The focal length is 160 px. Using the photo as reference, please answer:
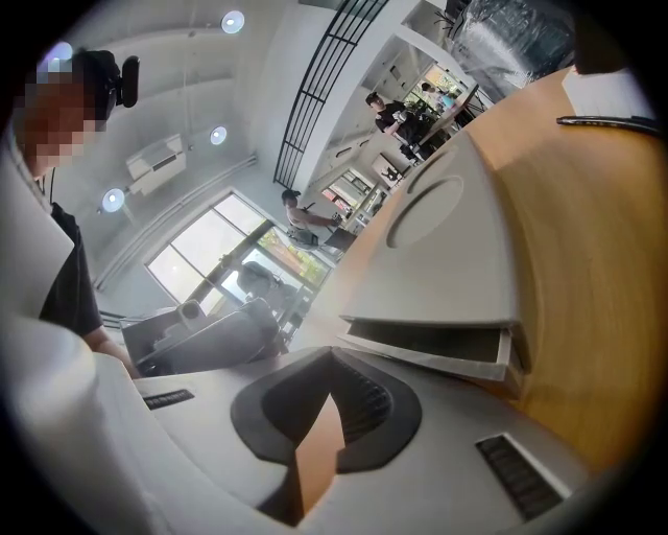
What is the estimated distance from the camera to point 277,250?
5.173 metres

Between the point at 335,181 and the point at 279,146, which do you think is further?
the point at 335,181

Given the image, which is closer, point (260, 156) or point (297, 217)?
point (297, 217)

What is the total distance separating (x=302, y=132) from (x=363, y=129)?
303.0 centimetres

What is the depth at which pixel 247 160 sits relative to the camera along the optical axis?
495.5 cm

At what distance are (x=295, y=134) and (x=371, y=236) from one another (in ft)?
17.715

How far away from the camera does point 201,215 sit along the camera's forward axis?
429.0 cm

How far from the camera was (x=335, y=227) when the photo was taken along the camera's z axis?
2.094m

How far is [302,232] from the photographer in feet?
7.047

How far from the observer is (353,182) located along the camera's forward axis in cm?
818.4

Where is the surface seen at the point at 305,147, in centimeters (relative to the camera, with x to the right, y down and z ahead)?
(-92.8, -365.3, 432.5)

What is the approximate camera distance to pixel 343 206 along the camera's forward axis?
7.370 m

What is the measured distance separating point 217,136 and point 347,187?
6227 mm

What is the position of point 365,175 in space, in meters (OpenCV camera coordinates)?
(1.768, -4.955, 8.149)

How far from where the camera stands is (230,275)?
4.166 meters

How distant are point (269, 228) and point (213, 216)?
2031 mm

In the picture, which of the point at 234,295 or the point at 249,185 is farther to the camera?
the point at 249,185
